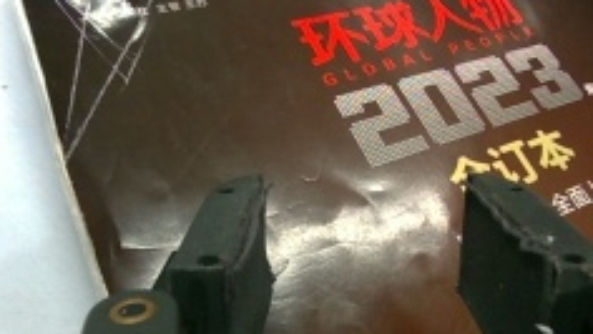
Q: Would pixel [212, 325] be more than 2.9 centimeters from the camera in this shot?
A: Yes
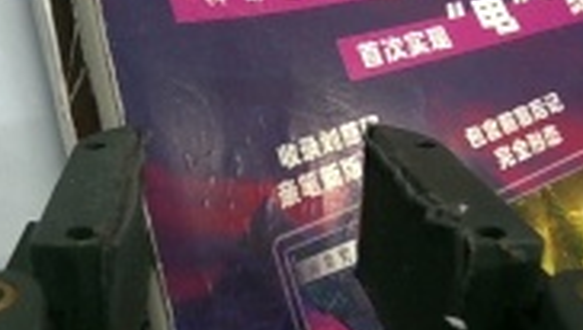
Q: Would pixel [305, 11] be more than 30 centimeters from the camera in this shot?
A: No
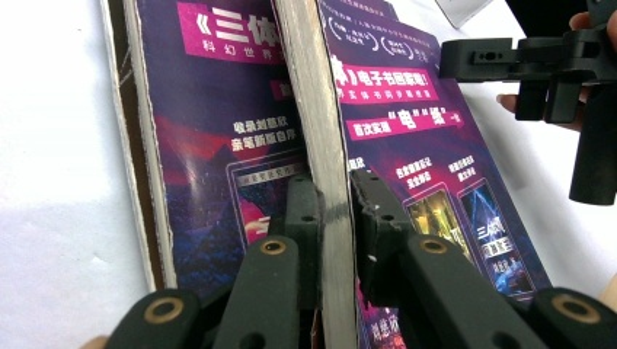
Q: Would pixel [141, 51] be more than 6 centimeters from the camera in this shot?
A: Yes
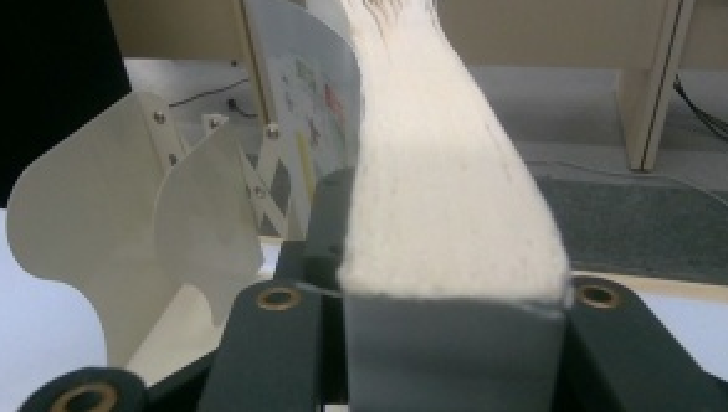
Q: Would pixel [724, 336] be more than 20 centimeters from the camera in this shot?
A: Yes
